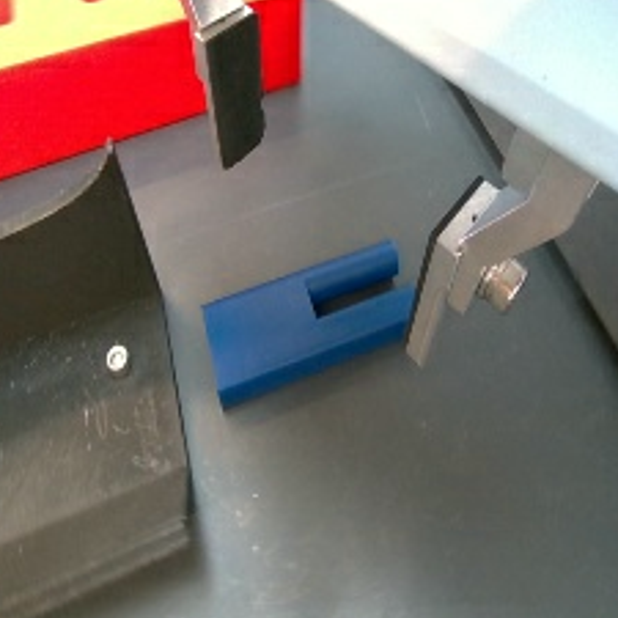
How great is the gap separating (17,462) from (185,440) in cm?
6.8

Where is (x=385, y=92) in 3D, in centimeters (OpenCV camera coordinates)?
(5.3, -11.2, 29.5)

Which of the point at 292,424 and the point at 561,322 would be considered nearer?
the point at 292,424

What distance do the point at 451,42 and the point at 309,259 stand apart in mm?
168

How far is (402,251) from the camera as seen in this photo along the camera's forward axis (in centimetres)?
23.7

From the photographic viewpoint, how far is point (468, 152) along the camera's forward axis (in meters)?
0.272

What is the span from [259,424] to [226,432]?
15mm

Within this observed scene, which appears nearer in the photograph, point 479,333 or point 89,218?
point 89,218

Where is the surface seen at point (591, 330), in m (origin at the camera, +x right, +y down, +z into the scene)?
(0.144, 0.008, 0.219)

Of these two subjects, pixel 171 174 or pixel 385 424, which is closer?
pixel 385 424

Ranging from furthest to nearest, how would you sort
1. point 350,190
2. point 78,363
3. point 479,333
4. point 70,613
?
point 350,190
point 479,333
point 78,363
point 70,613

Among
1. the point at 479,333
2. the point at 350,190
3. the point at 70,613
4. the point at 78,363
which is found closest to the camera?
the point at 70,613

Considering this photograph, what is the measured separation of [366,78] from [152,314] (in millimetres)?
194

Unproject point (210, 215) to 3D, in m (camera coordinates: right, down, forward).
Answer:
(-0.056, -0.040, 0.243)

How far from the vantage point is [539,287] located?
0.230 meters

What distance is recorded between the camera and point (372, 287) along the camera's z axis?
225mm

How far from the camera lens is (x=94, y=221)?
0.171 meters

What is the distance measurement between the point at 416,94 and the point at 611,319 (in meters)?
0.160

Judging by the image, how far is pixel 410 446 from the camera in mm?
191

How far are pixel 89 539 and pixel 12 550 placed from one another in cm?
3.5

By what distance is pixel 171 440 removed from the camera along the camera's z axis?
18.1 centimetres

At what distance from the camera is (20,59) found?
218 mm

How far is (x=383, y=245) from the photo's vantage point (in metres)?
0.219
